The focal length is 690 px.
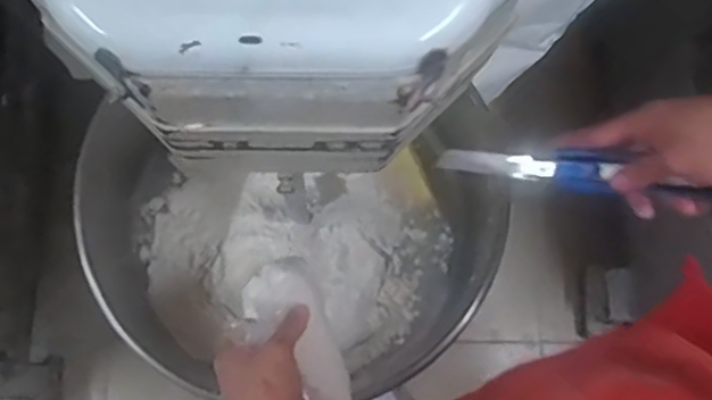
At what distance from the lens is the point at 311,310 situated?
586mm

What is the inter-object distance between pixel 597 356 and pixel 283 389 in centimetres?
28.1

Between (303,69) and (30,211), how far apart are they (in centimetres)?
113.4

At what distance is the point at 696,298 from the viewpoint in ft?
2.316

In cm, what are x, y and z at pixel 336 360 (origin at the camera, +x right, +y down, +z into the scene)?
(-1.8, 14.0, 59.8)

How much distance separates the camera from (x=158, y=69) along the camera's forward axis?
389 millimetres

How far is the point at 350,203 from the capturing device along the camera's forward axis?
0.949 meters

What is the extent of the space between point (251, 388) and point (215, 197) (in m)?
0.458

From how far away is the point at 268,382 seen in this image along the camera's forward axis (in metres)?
0.514

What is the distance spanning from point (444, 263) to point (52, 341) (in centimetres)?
88.3

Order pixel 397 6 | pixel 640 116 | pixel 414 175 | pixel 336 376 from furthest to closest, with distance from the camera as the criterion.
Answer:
pixel 414 175 → pixel 336 376 → pixel 640 116 → pixel 397 6

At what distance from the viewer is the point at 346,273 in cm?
91.5

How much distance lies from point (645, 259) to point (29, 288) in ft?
3.836

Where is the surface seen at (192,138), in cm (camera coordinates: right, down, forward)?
(-11.0, -4.2, 46.0)

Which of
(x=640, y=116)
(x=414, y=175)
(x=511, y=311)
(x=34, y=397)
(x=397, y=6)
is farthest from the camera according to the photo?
(x=511, y=311)

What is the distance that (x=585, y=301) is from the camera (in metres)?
1.429

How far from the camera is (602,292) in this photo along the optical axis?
1406 millimetres

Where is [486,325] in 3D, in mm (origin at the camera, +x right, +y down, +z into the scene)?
(272, 264, 1460)

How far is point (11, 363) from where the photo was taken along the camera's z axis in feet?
4.189

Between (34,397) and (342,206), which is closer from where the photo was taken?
(342,206)

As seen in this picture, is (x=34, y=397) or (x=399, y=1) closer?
(x=399, y=1)

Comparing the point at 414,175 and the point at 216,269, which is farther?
the point at 414,175

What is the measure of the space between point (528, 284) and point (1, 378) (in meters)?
1.089
